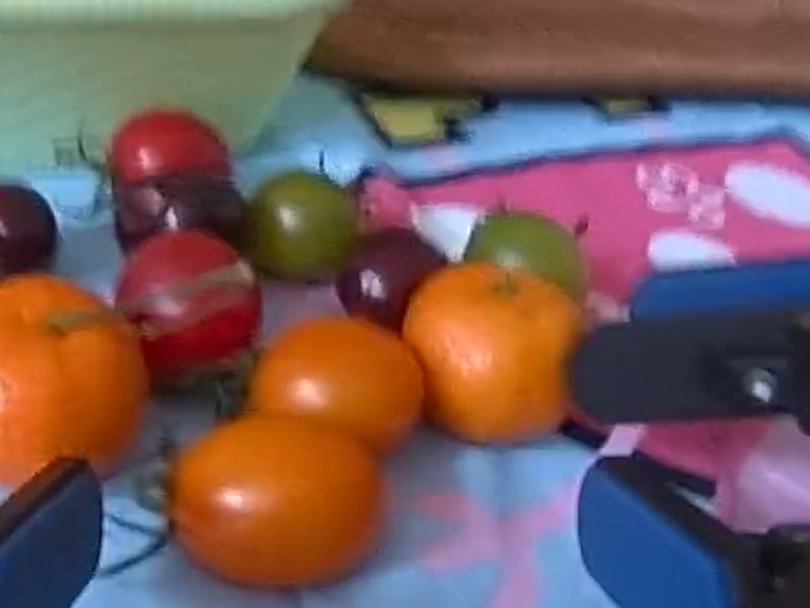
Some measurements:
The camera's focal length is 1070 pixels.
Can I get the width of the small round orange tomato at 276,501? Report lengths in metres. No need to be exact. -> Just about 0.04 m.
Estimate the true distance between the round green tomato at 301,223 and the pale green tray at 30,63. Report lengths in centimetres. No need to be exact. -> Close to 8 cm.
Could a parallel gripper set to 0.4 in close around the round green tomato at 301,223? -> No.
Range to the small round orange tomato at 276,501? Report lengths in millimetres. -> Roughly 163 mm.
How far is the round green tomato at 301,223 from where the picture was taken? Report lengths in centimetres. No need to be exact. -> Maybe 24 cm.
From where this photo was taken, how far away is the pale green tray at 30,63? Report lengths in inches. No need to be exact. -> The depth is 10 in.
